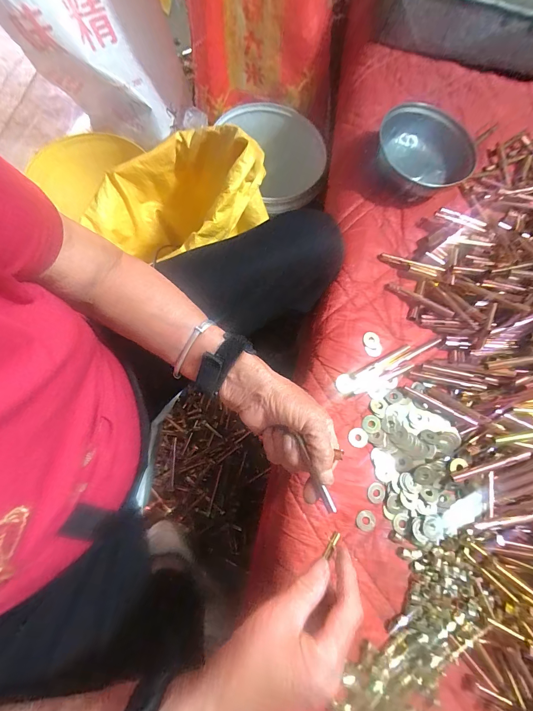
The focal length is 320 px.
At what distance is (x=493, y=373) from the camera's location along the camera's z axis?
385mm

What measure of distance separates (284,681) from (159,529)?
0.53 m

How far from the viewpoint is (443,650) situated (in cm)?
32.1

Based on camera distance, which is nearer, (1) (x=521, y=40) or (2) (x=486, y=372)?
(2) (x=486, y=372)

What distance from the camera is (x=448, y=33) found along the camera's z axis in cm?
51.3

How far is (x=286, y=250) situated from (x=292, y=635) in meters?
0.38

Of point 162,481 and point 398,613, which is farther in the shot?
point 162,481

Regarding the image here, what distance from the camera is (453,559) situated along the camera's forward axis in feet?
1.12

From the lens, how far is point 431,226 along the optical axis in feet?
1.50

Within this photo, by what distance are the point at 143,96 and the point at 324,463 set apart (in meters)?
0.93

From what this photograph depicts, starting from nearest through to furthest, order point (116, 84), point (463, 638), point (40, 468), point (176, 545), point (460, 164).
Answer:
point (40, 468) → point (463, 638) → point (460, 164) → point (176, 545) → point (116, 84)

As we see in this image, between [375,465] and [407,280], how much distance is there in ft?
0.83

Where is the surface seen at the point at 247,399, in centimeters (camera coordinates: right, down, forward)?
(-1.8, 4.2, 30.2)

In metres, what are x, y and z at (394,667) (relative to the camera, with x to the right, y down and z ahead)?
(0.128, 0.311, 0.315)

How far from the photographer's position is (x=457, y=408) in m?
0.39

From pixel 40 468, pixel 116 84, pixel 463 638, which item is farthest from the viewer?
pixel 116 84

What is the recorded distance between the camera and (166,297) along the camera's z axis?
0.32 m

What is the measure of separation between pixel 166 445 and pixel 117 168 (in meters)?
0.56

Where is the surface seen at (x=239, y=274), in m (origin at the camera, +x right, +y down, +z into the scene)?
(-0.036, -0.107, 0.418)

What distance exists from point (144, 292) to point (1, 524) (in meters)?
0.21

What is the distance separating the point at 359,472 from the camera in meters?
0.37

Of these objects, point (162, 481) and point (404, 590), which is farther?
point (162, 481)

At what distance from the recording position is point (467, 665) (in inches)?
13.00
